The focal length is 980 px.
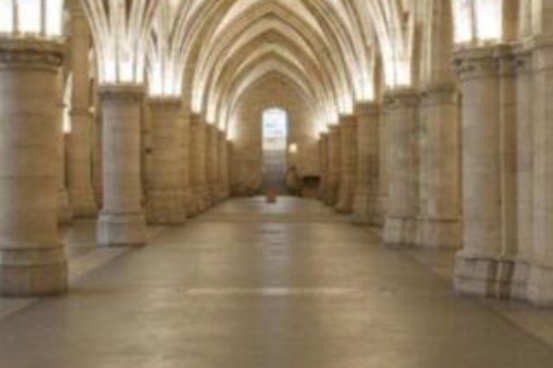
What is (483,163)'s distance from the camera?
14088 millimetres

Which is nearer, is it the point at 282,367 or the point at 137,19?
the point at 282,367

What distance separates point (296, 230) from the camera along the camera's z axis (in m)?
27.2

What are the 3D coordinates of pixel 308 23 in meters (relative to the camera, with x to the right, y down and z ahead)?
(1.36, -6.86, 41.45)

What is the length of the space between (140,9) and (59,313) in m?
12.7

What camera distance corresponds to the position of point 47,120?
1384 cm

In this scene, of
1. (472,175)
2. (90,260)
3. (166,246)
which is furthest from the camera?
(166,246)

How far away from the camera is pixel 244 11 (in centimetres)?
4075

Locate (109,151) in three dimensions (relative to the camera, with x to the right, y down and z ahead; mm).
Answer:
(-3905, -775, 22840)

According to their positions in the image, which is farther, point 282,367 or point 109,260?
point 109,260

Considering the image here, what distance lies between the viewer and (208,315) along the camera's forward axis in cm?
1189

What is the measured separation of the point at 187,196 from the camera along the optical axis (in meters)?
35.0

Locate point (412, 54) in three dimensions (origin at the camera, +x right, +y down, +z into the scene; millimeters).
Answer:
(3214, -3082, 23188)

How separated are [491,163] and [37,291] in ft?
21.8

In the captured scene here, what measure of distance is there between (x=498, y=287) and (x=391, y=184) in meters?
9.81

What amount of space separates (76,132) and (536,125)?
21434mm

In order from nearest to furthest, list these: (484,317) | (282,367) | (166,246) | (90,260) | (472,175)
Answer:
(282,367), (484,317), (472,175), (90,260), (166,246)

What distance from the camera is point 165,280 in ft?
50.5

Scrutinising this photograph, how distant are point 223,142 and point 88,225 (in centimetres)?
2686

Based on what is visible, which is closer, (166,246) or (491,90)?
(491,90)

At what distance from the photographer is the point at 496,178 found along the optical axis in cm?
1405

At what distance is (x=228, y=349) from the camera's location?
9.70 meters

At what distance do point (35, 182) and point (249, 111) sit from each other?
51.7 m
